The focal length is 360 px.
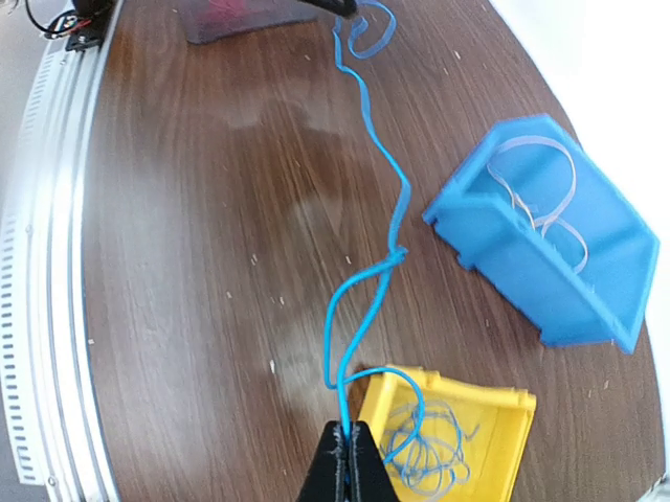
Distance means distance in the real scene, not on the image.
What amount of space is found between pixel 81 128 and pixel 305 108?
0.942ft

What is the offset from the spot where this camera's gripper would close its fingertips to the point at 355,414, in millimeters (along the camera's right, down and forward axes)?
(12, 97, 209)

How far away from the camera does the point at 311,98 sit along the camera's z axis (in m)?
0.403

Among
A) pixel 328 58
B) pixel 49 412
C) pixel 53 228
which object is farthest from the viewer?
pixel 328 58

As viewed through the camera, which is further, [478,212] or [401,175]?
[401,175]

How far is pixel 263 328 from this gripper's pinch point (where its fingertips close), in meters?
0.234

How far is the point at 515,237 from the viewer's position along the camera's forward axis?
0.273 metres

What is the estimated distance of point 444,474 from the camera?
0.290 m

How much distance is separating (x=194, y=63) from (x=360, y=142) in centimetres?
24.9

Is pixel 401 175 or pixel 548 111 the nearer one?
pixel 401 175

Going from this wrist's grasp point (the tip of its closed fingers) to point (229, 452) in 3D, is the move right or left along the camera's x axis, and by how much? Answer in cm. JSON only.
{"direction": "left", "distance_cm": 10.1}

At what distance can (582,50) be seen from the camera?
0.435m

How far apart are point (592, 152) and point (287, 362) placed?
1.838ft

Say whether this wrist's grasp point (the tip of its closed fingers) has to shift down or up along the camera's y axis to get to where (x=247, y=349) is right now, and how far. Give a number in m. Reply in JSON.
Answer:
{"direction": "down", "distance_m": 0.037}

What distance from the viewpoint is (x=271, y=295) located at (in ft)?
1.065

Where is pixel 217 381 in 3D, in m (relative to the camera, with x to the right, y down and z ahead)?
(-0.111, 0.119, 0.292)

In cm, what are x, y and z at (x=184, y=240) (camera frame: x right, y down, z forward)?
(-15.3, -0.9, 32.7)

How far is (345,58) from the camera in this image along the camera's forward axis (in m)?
0.435

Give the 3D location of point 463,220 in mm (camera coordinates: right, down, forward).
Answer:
(114, -27, 317)

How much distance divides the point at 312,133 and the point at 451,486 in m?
0.406

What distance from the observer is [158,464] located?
256 mm

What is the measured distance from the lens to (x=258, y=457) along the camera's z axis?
27.6 cm

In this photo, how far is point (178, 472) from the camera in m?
0.258

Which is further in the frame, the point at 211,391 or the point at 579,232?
the point at 579,232

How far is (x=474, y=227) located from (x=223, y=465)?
0.317 metres

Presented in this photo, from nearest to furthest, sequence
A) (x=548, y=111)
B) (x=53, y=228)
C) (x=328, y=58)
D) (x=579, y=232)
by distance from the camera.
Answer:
(x=53, y=228) → (x=579, y=232) → (x=328, y=58) → (x=548, y=111)

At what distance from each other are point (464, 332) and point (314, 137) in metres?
0.265
